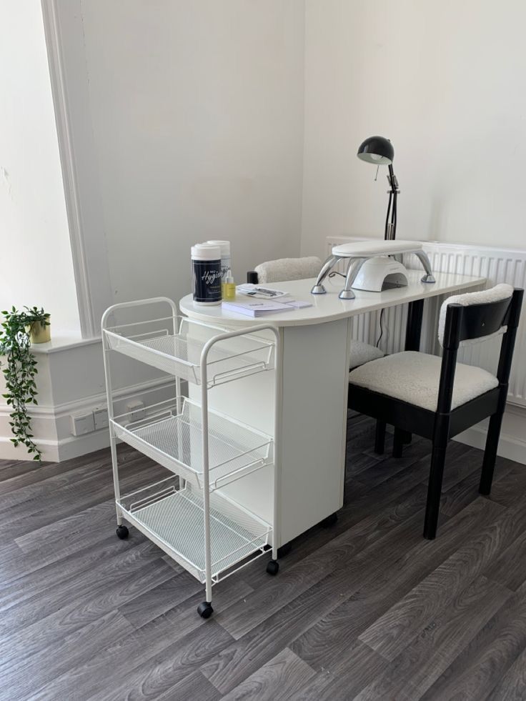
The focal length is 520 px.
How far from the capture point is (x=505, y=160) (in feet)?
6.90

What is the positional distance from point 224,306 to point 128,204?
1.02 m

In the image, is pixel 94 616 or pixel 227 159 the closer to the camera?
pixel 94 616

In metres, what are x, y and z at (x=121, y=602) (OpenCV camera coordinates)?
(-0.41, 0.73, 1.50)

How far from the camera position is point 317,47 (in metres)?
2.74

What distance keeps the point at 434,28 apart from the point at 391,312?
124 cm

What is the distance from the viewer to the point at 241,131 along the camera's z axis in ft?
8.66

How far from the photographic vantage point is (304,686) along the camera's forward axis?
49.3 inches

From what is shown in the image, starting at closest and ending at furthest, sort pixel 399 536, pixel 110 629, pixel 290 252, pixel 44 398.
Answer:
1. pixel 110 629
2. pixel 399 536
3. pixel 44 398
4. pixel 290 252

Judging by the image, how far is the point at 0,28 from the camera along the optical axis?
205 cm

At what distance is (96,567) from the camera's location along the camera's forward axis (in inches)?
64.7

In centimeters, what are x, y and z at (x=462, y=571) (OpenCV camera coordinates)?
(63, 69, 162)

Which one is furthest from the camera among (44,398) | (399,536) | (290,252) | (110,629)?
(290,252)

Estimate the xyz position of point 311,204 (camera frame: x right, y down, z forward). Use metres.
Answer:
(0.28, -0.83, 2.95)

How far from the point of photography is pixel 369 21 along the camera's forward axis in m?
2.47

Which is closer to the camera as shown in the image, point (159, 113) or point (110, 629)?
point (110, 629)

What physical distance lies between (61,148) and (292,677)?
1987 mm

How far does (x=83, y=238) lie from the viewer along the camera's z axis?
7.14ft

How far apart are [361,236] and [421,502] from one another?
1355mm

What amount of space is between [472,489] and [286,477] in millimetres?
923

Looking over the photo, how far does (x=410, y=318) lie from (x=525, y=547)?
3.40 ft

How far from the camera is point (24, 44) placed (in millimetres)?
2014

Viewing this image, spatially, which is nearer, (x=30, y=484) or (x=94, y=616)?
(x=94, y=616)
